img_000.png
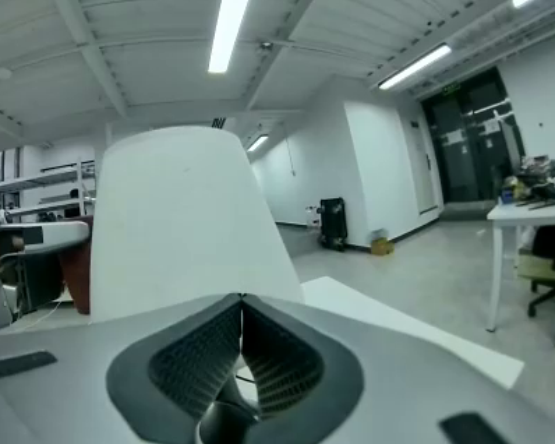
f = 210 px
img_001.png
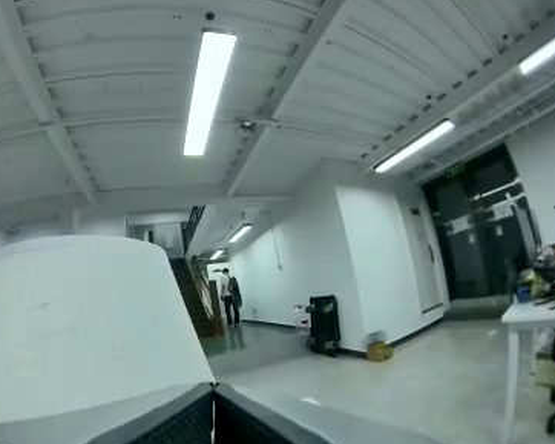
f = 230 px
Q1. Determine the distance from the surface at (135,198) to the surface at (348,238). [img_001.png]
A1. 308.3 centimeters

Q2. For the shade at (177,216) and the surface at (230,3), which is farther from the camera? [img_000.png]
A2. The surface at (230,3)

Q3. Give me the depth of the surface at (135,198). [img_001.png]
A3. 302.1 centimeters

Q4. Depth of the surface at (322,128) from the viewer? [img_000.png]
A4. 354.2 centimeters

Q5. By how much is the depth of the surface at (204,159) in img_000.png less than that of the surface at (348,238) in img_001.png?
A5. 310.8 centimeters

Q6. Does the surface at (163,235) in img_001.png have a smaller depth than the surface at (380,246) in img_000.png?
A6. No

